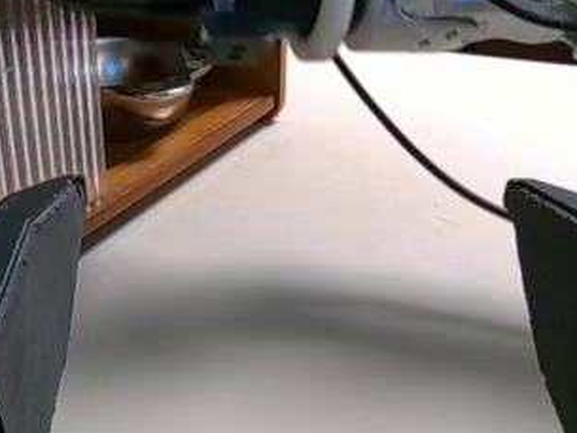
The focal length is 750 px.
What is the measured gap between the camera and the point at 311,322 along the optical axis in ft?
1.100

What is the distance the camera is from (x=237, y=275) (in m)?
0.362

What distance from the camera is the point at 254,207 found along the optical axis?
1.421ft

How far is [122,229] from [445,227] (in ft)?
0.571

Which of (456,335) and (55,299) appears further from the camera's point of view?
(456,335)

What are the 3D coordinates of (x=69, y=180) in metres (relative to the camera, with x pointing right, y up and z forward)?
(-0.030, 0.005, 0.101)

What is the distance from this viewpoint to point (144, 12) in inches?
11.75

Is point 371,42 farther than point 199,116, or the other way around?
point 199,116

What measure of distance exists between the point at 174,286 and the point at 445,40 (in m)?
0.170

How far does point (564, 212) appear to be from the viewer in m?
0.096

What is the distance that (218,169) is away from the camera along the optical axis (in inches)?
18.95

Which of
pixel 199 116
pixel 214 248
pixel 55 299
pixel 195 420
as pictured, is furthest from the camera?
pixel 199 116

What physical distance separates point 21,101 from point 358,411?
0.189 meters

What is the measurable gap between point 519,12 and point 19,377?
0.960ft

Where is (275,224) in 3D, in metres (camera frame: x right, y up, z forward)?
(-0.008, -0.004, 0.413)

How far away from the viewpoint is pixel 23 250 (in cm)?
8.1

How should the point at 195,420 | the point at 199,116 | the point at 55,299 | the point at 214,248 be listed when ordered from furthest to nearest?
1. the point at 199,116
2. the point at 214,248
3. the point at 195,420
4. the point at 55,299

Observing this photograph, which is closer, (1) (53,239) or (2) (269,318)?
(1) (53,239)

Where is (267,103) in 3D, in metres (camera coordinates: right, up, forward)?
(-0.016, 0.084, 0.548)

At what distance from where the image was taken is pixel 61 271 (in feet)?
0.308

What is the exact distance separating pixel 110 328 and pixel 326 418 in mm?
99

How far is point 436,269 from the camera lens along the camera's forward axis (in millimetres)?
368

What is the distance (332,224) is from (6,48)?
0.644 feet
